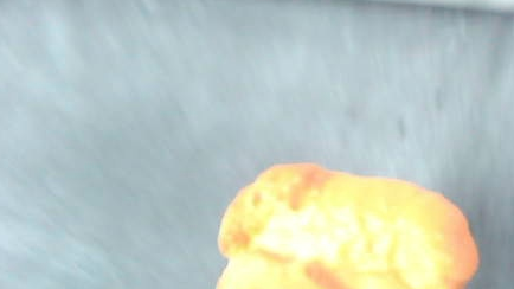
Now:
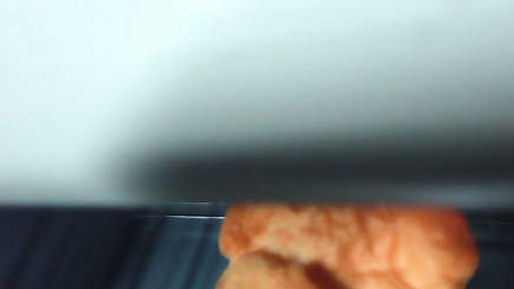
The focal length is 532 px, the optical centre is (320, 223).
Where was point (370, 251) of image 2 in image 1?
moved
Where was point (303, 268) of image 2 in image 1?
moved
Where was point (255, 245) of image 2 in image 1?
moved
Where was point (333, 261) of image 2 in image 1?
moved
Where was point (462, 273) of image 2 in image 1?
moved
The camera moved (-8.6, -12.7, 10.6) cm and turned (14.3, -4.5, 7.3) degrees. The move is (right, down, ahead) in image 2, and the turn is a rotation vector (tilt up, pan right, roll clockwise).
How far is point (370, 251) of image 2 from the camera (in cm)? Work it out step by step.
In image 1: it moved, so can't triangulate
Depth by eye ≈ 9.5 cm
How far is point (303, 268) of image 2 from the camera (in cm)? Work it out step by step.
In image 1: it moved, so can't triangulate
Depth by eye ≈ 9.3 cm
